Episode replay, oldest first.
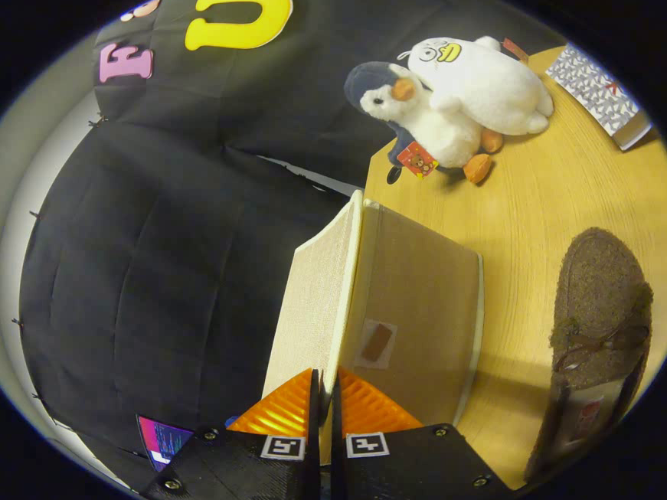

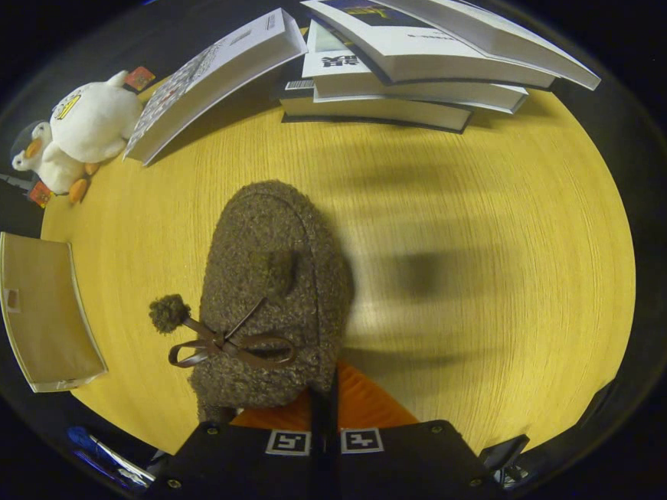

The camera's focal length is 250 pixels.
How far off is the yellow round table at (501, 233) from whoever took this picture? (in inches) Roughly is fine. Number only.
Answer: 7
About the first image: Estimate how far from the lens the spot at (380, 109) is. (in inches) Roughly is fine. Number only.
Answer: 10
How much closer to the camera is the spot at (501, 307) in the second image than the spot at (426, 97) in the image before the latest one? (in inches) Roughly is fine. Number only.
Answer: 3
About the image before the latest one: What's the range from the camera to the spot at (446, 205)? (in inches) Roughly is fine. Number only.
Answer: 14
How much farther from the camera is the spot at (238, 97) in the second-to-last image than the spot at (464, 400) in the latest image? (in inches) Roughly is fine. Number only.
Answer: 19
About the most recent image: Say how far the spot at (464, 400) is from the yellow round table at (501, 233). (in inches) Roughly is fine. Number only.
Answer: 6
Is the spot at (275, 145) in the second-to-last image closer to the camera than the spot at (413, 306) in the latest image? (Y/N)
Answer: N
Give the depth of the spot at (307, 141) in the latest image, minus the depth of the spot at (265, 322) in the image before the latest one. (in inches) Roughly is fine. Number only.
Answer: -25
